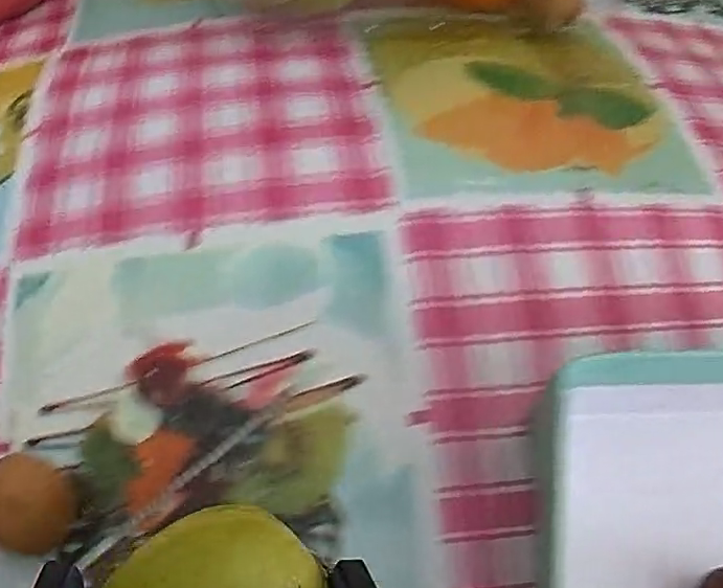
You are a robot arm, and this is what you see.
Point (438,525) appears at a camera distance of 15.3 centimeters.
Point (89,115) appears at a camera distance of 22.1 centimeters.
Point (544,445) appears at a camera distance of 14.8 centimeters.
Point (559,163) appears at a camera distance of 20.7 centimeters.
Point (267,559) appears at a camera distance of 9.7 centimeters.
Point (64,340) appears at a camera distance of 17.4 centimeters.
